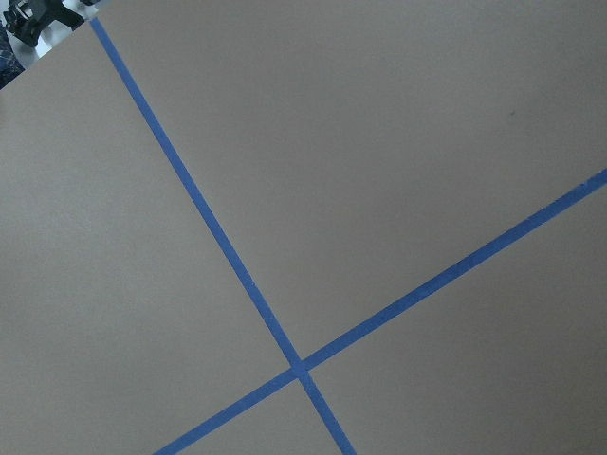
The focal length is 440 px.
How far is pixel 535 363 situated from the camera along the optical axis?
13.22 inches

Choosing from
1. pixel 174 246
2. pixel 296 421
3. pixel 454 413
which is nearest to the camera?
pixel 454 413

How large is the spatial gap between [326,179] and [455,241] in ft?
0.39

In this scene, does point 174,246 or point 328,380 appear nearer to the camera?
point 328,380

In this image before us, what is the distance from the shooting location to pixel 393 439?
35.2 centimetres

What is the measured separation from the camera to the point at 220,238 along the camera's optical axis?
0.40 m

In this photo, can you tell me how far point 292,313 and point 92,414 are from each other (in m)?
0.21

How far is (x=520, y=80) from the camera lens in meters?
0.36

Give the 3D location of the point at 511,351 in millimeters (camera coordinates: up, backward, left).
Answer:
(-93, -340, -160)

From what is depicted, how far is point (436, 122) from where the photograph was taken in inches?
14.43

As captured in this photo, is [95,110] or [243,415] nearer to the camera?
[243,415]

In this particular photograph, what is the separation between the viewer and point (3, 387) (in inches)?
16.90

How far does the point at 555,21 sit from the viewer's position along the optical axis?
0.35 m

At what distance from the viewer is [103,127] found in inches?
17.00

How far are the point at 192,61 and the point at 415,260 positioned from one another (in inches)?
10.89

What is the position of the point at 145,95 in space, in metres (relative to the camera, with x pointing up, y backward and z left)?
(0.130, -0.426, 0.153)

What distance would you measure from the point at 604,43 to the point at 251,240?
1.072 feet

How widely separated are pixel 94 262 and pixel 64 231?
4.5 centimetres

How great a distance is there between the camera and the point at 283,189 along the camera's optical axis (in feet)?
1.27

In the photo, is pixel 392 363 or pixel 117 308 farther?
pixel 117 308

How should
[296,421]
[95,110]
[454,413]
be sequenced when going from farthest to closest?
1. [95,110]
2. [296,421]
3. [454,413]

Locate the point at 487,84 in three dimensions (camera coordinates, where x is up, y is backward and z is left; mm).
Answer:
(119, -361, -150)

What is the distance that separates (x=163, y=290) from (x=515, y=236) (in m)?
0.30
